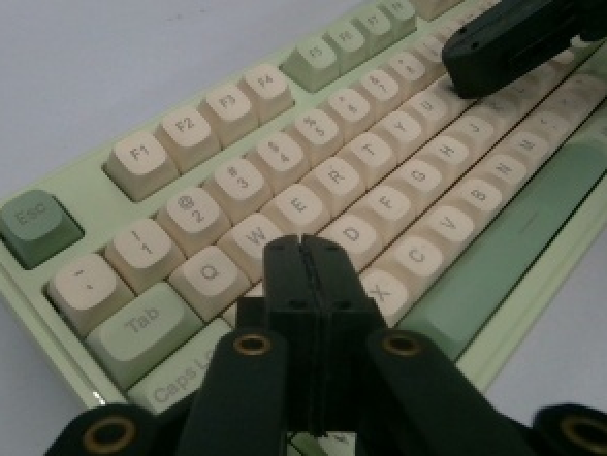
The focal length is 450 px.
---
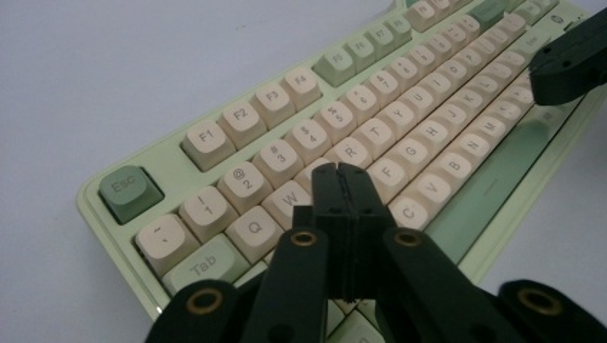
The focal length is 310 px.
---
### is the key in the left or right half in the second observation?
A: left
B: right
A

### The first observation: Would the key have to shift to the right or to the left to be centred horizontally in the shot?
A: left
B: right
B

